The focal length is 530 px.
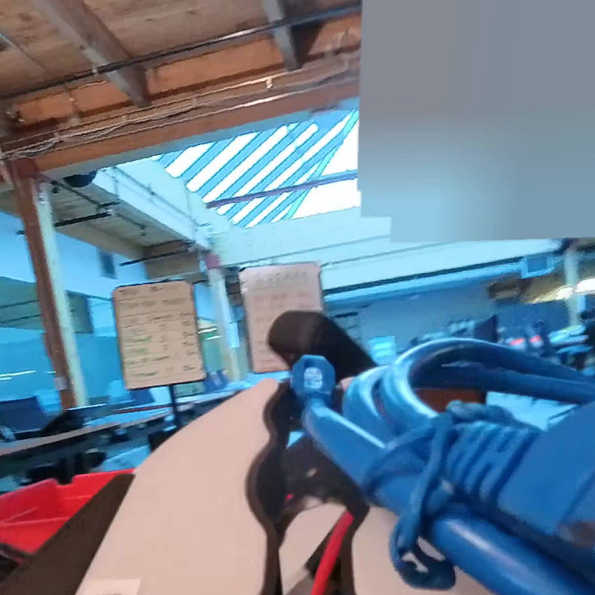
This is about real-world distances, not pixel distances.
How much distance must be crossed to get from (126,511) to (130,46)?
16.343 feet

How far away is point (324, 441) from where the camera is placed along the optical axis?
96mm

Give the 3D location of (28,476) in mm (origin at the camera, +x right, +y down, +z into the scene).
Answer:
(-1926, 1323, 3625)

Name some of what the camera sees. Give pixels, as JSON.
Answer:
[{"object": "red cord", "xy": [321, 577]}]

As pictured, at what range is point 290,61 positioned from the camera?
14.791ft

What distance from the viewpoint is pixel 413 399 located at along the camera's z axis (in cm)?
8.7

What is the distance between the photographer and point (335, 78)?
4595mm

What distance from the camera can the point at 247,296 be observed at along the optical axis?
165.9 cm

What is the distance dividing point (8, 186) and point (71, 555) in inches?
225.12

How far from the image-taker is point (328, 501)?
0.876 ft

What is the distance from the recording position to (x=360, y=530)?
7.6 cm

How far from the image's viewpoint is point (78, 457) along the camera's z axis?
10.876ft

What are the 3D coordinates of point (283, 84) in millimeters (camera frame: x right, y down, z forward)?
(-100, -1528, 4635)
